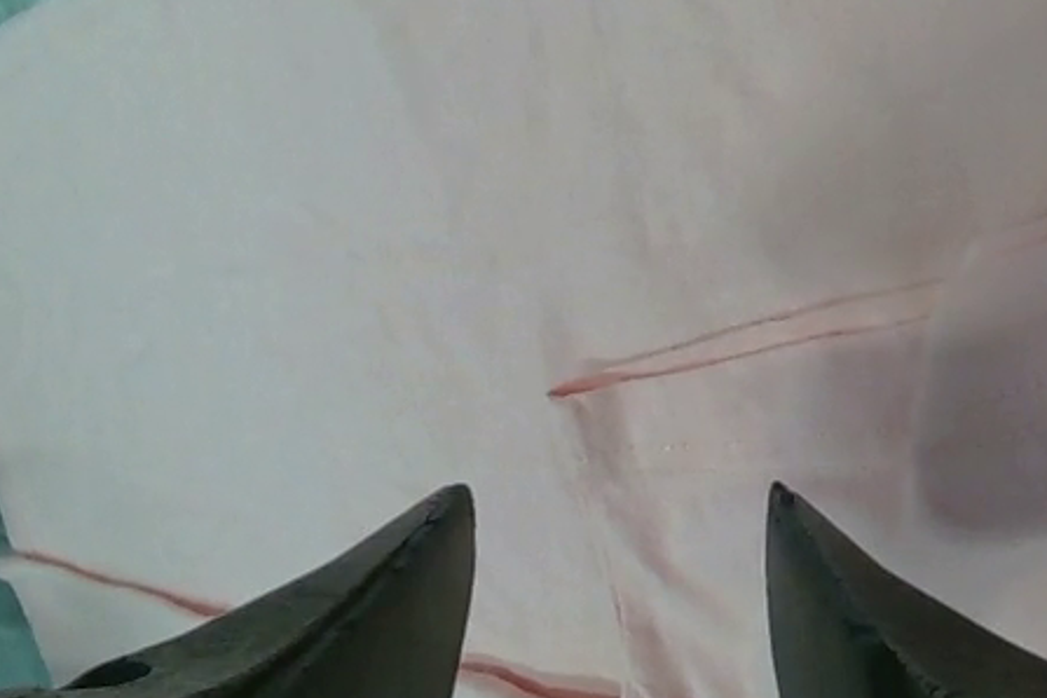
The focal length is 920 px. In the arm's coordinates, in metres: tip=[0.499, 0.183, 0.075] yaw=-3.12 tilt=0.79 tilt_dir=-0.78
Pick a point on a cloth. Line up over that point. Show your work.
Cloth: pixel (924, 183)
Going straight down, the gripper lands at: (780, 411)
Offset right in the image ≈ 0.026 m
Offset up in the image ≈ 0.047 m
Image right, in the arm's axes = (cos(yaw), sin(yaw)) = (cos(-3.12), sin(-3.12)) = (-1.000, -0.022)
Image up, in the arm's axes = (-sin(yaw), cos(yaw)) = (0.022, -1.000)
Move = offset right * image right + offset up * image up = 0.026 * (-1.000, -0.022) + 0.047 * (0.022, -1.000) = (-0.025, -0.048) m
Target = tip + move = (0.499, 0.183) + (-0.025, -0.048) = (0.474, 0.135) m
Distance to move = sqrt((-0.025)^2 + (-0.048)^2) = 0.054 m
Already lined up (within 0.02 m)? 0.054 >= 0.02, so no
